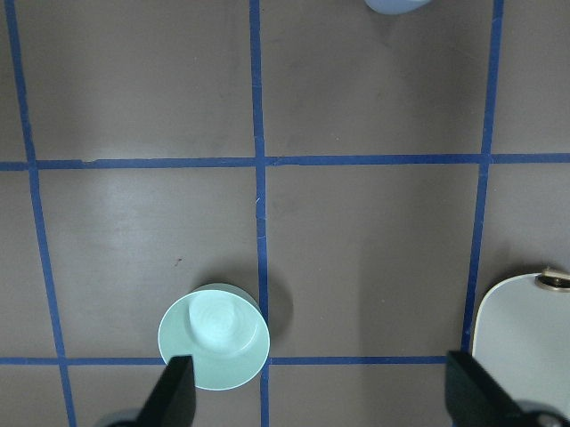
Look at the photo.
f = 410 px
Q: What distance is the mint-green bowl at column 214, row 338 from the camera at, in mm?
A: 496 millimetres
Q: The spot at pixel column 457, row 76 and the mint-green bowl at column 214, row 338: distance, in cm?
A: 39.8 centimetres
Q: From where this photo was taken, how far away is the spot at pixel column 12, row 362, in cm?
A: 50.9 centimetres
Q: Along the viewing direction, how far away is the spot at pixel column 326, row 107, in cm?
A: 43.0 centimetres
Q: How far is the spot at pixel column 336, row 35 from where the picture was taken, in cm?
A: 41.2 centimetres
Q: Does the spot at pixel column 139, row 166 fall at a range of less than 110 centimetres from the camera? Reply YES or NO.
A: YES
